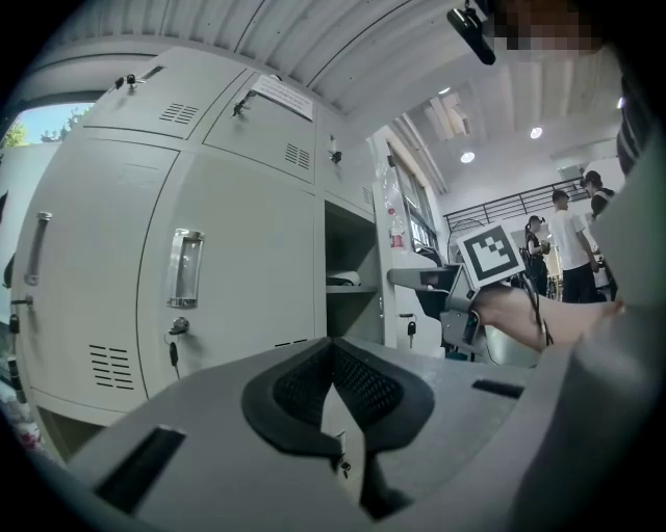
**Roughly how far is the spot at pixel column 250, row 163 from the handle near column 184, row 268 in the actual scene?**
9.1 inches

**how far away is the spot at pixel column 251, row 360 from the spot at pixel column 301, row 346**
1.3 inches

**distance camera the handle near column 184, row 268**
6.9 inches

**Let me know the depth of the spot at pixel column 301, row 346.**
3.7 inches

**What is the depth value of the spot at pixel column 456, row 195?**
204.3 inches

